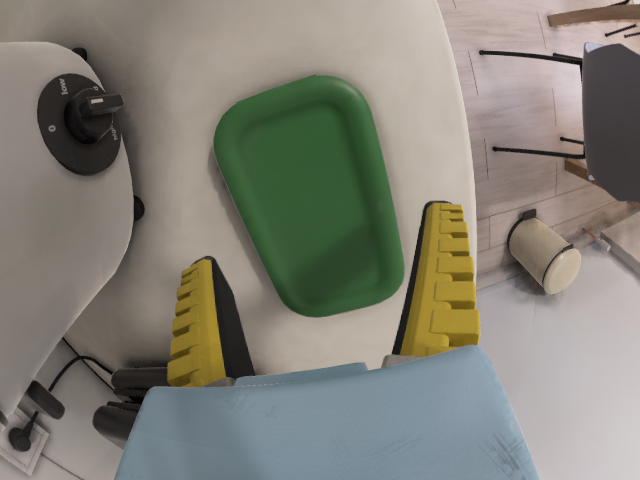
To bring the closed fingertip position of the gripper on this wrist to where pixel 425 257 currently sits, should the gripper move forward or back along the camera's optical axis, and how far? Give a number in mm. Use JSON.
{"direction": "back", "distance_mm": 50}

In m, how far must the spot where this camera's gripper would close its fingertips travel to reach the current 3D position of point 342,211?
0.047

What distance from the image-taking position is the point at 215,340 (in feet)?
0.270

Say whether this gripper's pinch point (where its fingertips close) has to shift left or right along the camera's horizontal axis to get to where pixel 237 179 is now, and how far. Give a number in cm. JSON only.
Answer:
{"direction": "left", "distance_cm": 5.1}

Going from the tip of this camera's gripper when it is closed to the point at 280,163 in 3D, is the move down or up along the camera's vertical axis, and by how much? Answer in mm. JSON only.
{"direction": "up", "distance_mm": 53}

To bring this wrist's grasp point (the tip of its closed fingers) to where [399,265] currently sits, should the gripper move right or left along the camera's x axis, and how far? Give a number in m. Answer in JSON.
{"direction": "right", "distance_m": 0.057}

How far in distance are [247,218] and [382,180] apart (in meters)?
0.089

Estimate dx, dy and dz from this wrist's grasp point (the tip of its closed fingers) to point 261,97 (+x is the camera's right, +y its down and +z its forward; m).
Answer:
(-0.033, -0.087, -0.001)

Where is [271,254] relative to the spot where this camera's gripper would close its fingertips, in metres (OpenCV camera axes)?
(-0.033, 0.003, 0.048)

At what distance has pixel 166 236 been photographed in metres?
0.211

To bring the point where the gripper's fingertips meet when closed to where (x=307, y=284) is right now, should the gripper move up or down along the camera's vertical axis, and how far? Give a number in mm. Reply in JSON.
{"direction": "down", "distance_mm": 26}

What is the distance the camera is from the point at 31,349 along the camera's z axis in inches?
3.18

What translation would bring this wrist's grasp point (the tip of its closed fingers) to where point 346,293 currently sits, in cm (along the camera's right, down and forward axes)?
(2.0, 3.4, 7.0)

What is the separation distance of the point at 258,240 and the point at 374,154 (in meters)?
0.093

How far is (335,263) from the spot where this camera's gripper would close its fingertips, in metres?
0.058

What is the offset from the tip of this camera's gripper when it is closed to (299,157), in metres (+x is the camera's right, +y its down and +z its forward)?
(-0.012, -0.056, 0.021)

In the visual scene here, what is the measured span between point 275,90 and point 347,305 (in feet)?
0.522

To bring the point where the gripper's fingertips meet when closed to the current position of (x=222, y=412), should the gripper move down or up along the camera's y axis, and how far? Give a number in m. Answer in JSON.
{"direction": "down", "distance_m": 0.027}

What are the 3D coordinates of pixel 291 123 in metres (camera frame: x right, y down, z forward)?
(-0.017, -0.068, 0.151)

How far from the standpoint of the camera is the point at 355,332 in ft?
0.864
